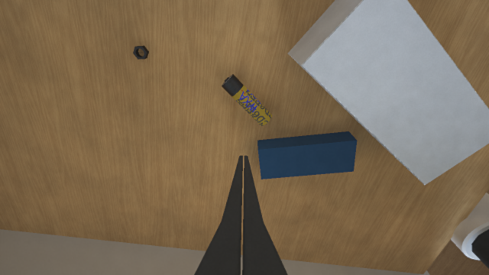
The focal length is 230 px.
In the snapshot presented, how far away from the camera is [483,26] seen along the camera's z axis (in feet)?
0.764

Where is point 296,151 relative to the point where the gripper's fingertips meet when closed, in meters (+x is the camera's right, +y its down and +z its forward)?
(0.061, 0.002, 0.126)

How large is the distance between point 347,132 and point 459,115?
0.104 metres

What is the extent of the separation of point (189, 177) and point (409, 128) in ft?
0.847

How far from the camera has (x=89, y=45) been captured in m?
0.247

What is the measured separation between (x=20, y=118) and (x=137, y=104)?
0.149 meters

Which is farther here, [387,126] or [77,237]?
[77,237]

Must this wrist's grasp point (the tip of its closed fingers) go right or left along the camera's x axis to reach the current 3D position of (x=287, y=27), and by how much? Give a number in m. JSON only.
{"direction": "right", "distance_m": 0.045}

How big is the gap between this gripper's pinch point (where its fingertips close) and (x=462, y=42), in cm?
26.9

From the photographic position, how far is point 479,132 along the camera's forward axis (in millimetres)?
204

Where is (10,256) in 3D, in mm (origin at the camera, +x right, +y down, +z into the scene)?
(-342, 174, 340)

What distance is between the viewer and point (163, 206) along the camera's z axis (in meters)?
0.347

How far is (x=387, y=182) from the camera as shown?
32.0 cm

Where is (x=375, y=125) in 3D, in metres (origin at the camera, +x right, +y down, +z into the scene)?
(0.115, -0.010, 0.203)

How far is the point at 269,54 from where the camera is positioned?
9.78 inches

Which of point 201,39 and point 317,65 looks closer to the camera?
point 317,65

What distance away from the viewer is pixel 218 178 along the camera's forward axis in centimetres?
32.2

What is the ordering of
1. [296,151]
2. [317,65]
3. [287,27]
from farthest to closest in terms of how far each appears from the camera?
[296,151] > [287,27] > [317,65]

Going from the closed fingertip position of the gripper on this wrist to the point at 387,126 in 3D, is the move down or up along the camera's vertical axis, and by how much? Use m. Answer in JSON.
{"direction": "up", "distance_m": 0.024}

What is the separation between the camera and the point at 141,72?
0.259 meters

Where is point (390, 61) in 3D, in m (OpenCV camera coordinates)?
(0.112, -0.059, 0.179)

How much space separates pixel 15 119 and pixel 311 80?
363 mm

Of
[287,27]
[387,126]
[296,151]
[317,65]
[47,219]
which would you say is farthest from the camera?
[47,219]

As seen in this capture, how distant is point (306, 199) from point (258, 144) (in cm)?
12.0

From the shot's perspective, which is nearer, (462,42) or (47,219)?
(462,42)

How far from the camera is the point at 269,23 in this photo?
9.25 inches

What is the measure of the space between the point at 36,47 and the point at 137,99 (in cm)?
11.2
